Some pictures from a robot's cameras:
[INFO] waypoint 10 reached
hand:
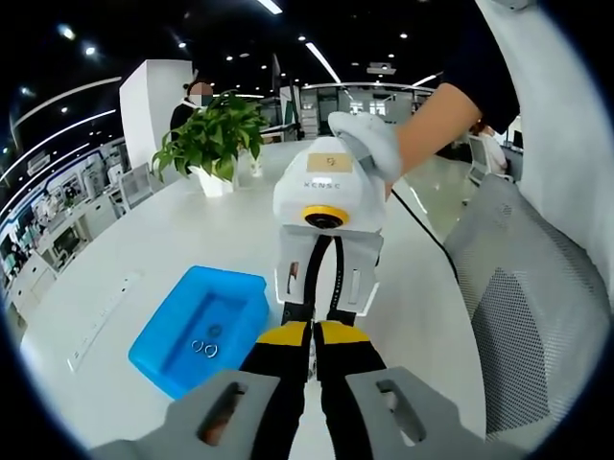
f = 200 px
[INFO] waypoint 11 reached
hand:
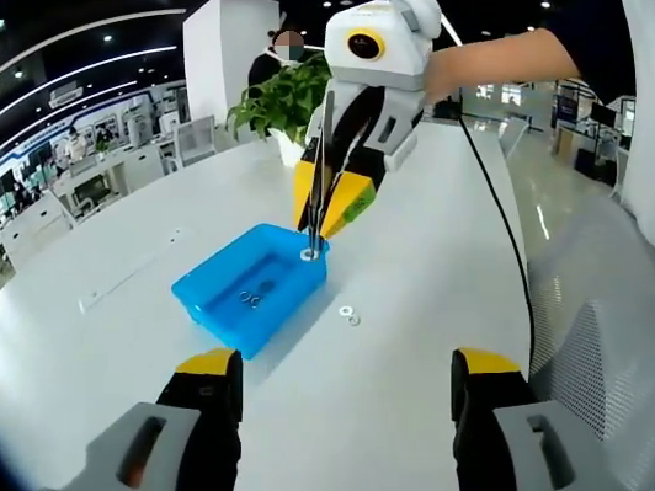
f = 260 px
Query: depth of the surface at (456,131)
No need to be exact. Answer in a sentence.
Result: I'd estimate 128 cm.
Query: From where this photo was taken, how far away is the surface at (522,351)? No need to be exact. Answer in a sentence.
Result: Its depth is about 20 cm.
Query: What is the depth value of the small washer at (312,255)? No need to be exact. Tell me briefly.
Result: Around 18 cm.
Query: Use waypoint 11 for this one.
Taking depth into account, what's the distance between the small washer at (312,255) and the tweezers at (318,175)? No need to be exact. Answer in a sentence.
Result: I get 6 cm.
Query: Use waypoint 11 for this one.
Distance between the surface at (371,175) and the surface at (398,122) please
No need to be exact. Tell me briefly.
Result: Straight line: 5 cm.
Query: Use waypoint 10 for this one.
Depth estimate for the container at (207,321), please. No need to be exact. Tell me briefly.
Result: 22 cm.
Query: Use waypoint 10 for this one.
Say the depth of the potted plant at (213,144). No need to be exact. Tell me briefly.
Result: Around 49 cm.
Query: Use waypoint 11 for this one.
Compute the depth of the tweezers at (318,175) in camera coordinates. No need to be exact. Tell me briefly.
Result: Approximately 17 cm.
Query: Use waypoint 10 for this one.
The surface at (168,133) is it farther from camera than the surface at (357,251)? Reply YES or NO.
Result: YES
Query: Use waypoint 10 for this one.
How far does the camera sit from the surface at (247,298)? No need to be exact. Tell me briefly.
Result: 24 cm from the camera.
